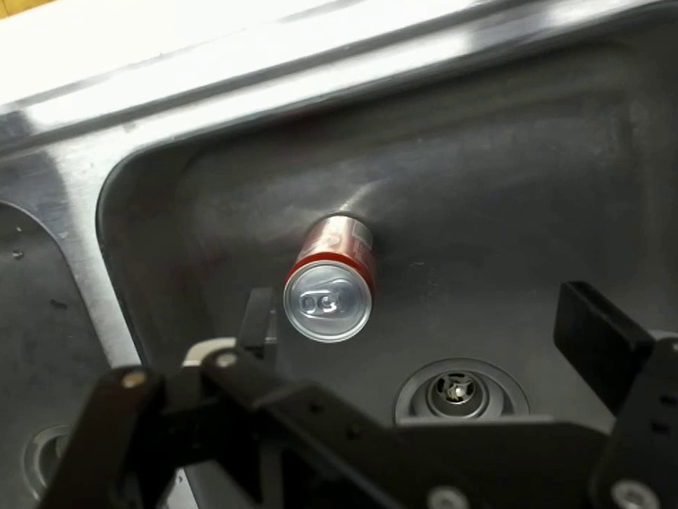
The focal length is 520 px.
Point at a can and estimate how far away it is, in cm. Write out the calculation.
Position in the image: (330, 278)
Opposite edges: (288, 274), (373, 282)
Size in the image = √((373 - 288)² + (282 - 274)²) = 85 px
Real size ≈ 5.1 cm
Depth = focal length · real size / size in the image = 520 · 5.1 / 85 = 31.2 cm
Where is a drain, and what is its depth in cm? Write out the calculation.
Position in the image: (457, 388)
Opposite edges: (399, 392), (518, 385)
Size in the image = √((518 - 399)² + (392 - 385)²) = 119 px
Real size ≈ 9.8 cm
Depth = focal length · real size / size in the image = 520 · 9.8 / 119 = 42.8 cm
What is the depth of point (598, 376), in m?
0.139
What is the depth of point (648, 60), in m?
0.326
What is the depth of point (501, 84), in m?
0.361
